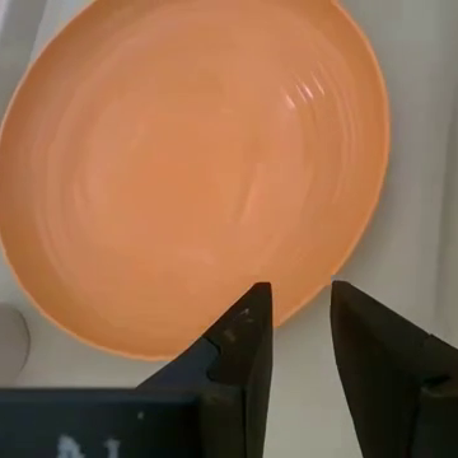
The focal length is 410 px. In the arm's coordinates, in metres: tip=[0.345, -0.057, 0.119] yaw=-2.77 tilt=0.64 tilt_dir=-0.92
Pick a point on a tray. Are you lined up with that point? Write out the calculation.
Tray: pixel (419, 265)
Going straight down, the gripper lands at: (329, 325)
Error right in the picture ≈ 0.050 m
Error up in the picture ≈ 0.032 m
Picture right, in the arm's axes = (cos(yaw), sin(yaw)) = (cos(-2.77), sin(-2.77)) = (-0.932, -0.363)
Picture up, in the arm's axes = (-sin(yaw), cos(yaw)) = (0.363, -0.932)
Move = error right × picture right + error up × picture up = 0.050 × (-0.932, -0.363) + 0.032 × (0.363, -0.932) = (-0.035, -0.048) m
New position = tip + move = (0.345, -0.057) + (-0.035, -0.048) = (0.310, -0.105) m
Length of the move = √((-0.035)² + (-0.048)²) = 0.059 m
Lined up (within 0.02 m)? 0.059 ≥ 0.02, so no
